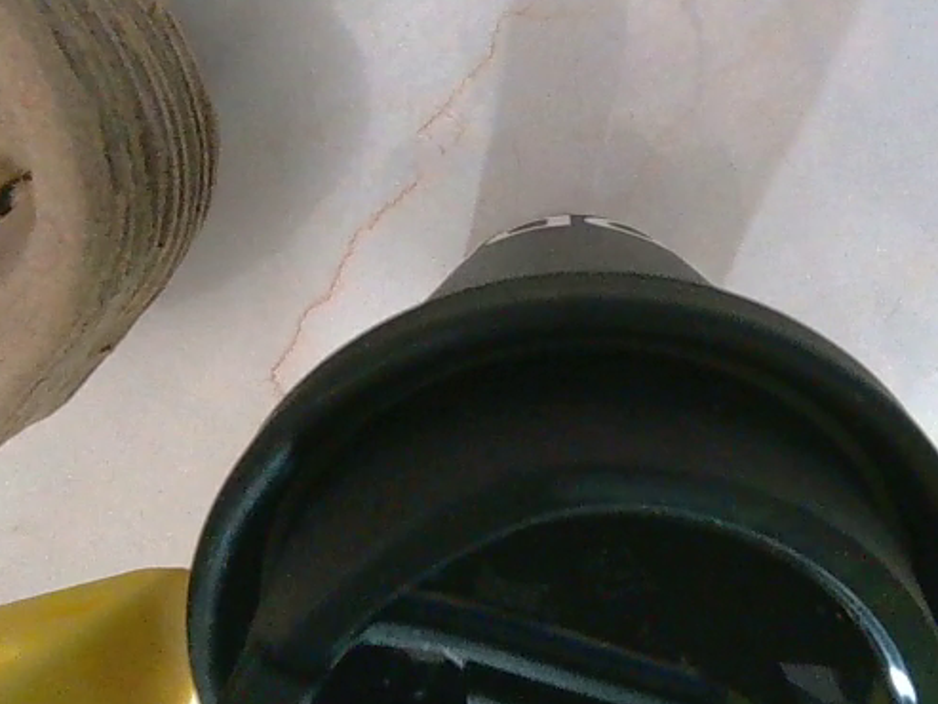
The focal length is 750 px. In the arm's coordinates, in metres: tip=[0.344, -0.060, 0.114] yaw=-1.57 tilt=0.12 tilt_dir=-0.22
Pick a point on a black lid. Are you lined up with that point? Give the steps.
Black lid: pixel (588, 514)
Where the gripper would land: (575, 607)
Gap right in the picture ≈ 0.001 m
Gap up in the picture ≈ 0.028 m
Picture right, in the arm's axes = (cos(yaw), sin(yaw)) = (cos(-1.57), sin(-1.57)) = (0.001, -1.000)
Picture up, in the arm's axes = (-sin(yaw), cos(yaw)) = (1.000, 0.001)
Move = gap right × picture right + gap up × picture up = 0.001 × (0.001, -1.000) + 0.028 × (1.000, 0.001) = (0.028, -0.001) m
New position = tip + move = (0.344, -0.060) + (0.028, -0.001) = (0.372, -0.061) m
Length of the move = √(0.028² + (-0.001)²) = 0.028 m
Lined up (within 0.02 m)? 0.028 ≥ 0.02, so no
